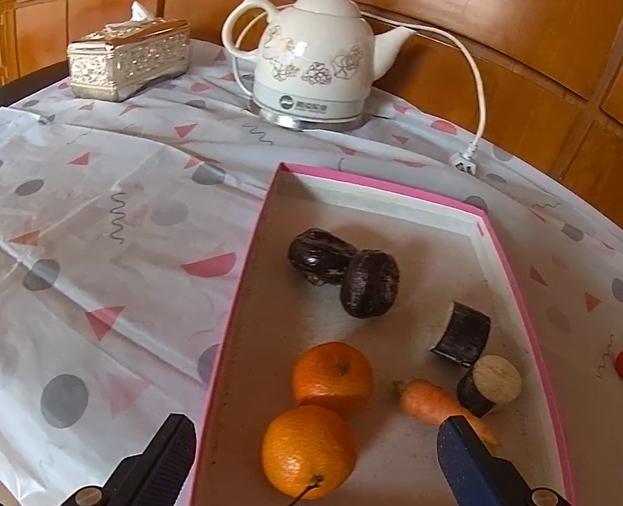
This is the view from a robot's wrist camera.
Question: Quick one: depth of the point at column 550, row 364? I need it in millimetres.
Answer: 242 millimetres

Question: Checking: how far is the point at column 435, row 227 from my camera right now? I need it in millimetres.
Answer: 329 millimetres

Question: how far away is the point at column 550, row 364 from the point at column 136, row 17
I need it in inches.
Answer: 26.8 inches

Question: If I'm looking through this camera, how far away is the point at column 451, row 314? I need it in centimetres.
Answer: 20.8 centimetres

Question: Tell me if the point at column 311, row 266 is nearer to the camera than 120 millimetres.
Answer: no

